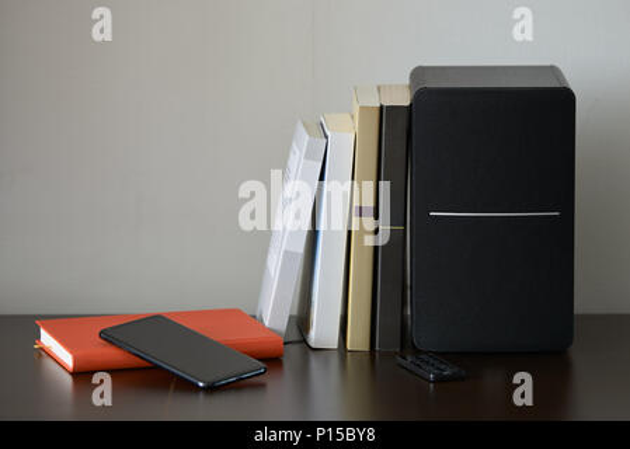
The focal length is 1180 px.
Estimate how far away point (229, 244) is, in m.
1.248
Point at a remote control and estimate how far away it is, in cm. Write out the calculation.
Position in the image: (431, 368)
Endpoints: (396, 358), (465, 376)
Apparent size = √((465 - 396)² + (376 - 358)²) = 71 px
Actual size ≈ 5.9 cm
Depth = focal length × actual size / apparent size = 1180 × 5.9 / 71 = 98.1 cm
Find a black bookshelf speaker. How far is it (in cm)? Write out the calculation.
Position in the image: (493, 209)
Endpoints: (490, 66), (493, 350)
Apparent size = √((493 - 490)² + (350 - 66)²) = 284 px
Actual size ≈ 24.7 cm
Depth = focal length × actual size / apparent size = 1180 × 24.7 / 284 = 102.6 cm
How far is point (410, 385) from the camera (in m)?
0.965
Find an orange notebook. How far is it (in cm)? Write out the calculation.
Position in the image: (108, 357)
Endpoints: (38, 343), (277, 334)
Apparent size = √((277 - 38)² + (343 - 334)²) = 239 px
Actual size ≈ 20.7 cm
Depth = focal length × actual size / apparent size = 1180 × 20.7 / 239 = 102.2 cm
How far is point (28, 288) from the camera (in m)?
1.234
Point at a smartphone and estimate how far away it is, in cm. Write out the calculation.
Position in the image: (183, 351)
Endpoints: (101, 330), (261, 373)
Apparent size = √((261 - 101)² + (373 - 330)²) = 166 px
Actual size ≈ 13.7 cm
Depth = focal length × actual size / apparent size = 1180 × 13.7 / 166 = 97.4 cm
